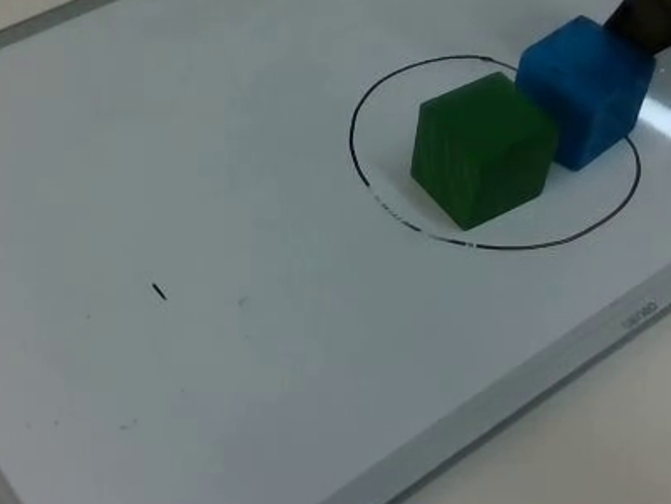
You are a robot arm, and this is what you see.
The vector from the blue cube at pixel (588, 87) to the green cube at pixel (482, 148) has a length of 68 millimetres.
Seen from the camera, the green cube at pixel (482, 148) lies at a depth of 492 millimetres.
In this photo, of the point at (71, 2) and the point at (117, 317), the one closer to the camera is the point at (117, 317).
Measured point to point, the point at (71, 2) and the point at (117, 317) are 264 millimetres apart.
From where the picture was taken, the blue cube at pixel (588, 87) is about 519 millimetres away.
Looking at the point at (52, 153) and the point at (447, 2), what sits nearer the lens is the point at (52, 153).
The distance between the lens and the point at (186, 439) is 438 millimetres.
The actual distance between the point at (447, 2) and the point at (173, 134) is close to 203 millimetres.
